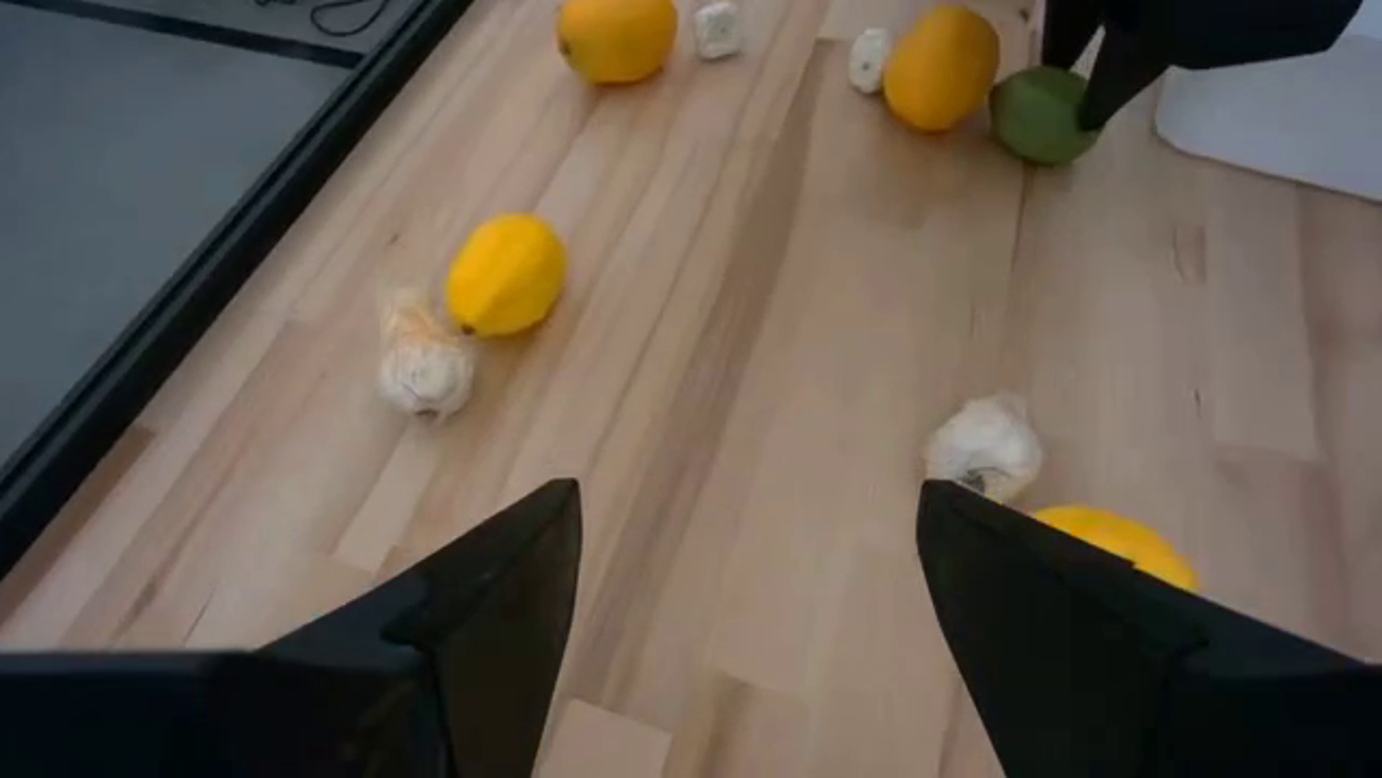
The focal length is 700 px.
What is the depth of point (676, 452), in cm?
31.1
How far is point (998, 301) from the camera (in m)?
0.343
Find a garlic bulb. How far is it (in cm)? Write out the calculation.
Location: (428, 357)
Endpoints: (383, 354), (474, 357)
Size in pixels = √((474 - 383)² + (357 - 354)²) = 91 px
Real size ≈ 3.8 cm
Depth = focal length × real size / size in pixels = 700 × 3.8 / 91 = 29.2 cm
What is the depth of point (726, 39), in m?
0.437
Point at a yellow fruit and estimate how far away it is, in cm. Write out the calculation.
Location: (506, 279)
Endpoints: (505, 215), (505, 333)
Size in pixels = 333 - 215 = 118 px
Real size ≈ 5.5 cm
Depth = focal length × real size / size in pixels = 700 × 5.5 / 118 = 32.6 cm
